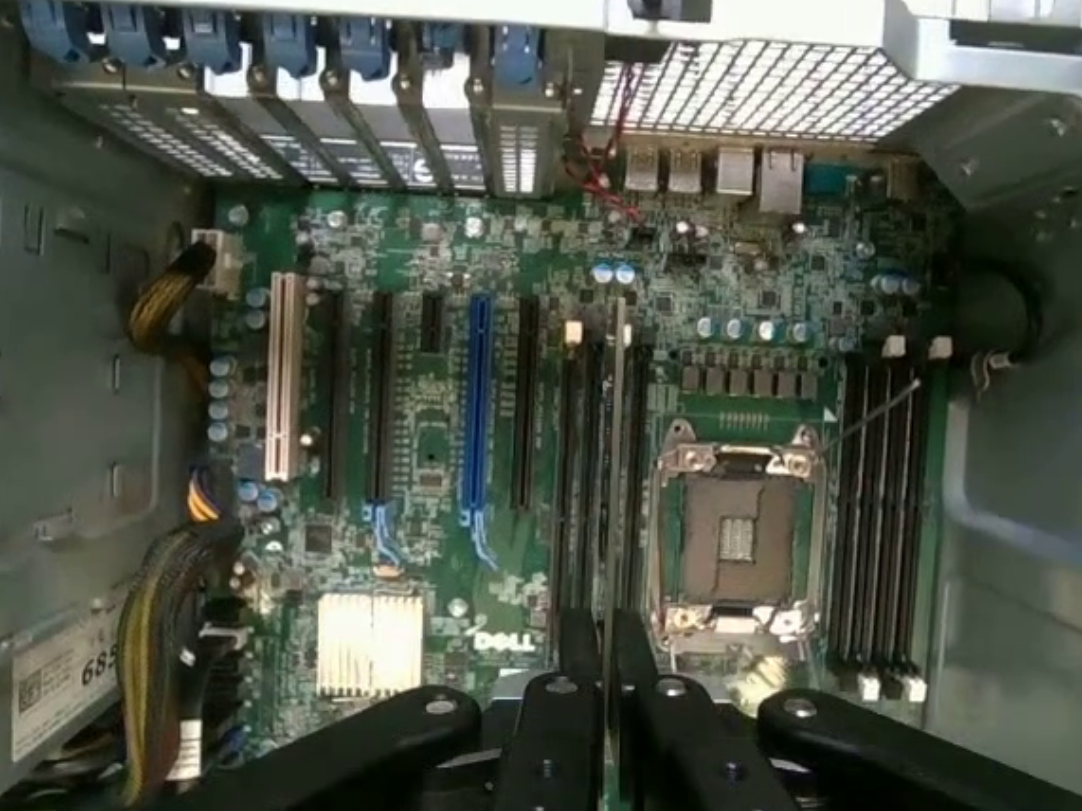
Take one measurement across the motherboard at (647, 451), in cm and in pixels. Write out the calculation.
Actual span: about 31.1 cm
Endpoints: (231, 473), (940, 436)
Apparent span = sqrt((940 - 231)^2 + (473 - 436)^2) = 710 px
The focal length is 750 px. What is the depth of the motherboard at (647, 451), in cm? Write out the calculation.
Distance = focal length * actual span / apparent span = 750 * 31.1 / 710 = 32.9 cm
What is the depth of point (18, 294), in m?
0.21
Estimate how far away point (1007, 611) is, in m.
0.29
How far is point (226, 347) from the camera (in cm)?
31.9
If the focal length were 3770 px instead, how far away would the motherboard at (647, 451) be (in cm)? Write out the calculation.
Distance = focal length * actual span / apparent span = 3770 * 31.1 / 710 = 165.1 cm
